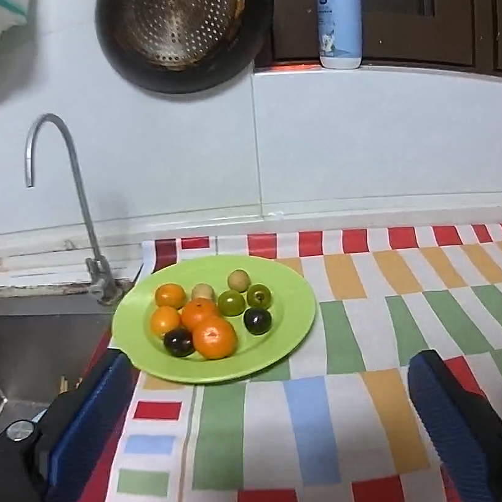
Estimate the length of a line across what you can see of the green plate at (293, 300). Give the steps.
True span ~ 21.4 cm
Edges: (113, 333), (315, 304)
Span in pixels = sqrt((315 - 113)**2 + (333 - 304)**2) = 204 px
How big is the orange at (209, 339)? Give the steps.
True span ~ 3.9 cm
Edges: (194, 344), (235, 332)
Span in pixels = sqrt((235 - 194)**2 + (344 - 332)**2) = 43 px
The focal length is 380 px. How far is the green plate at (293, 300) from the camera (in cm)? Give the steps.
Distance from the camera = focal length * true span / span in pixels = 380 * 21.4 / 204 = 39.9 cm
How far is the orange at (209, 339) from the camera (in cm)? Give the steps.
Distance from the camera = focal length * true span / span in pixels = 380 * 3.9 / 43 = 34.5 cm
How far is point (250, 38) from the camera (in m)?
0.41
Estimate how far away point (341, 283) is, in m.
0.46
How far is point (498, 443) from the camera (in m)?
0.07
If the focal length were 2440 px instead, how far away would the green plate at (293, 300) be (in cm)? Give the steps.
Distance from the camera = focal length * true span / span in pixels = 2440 * 21.4 / 204 = 256.0 cm
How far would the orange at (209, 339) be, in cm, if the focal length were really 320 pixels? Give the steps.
Distance from the camera = focal length * true span / span in pixels = 320 * 3.9 / 43 = 29.0 cm
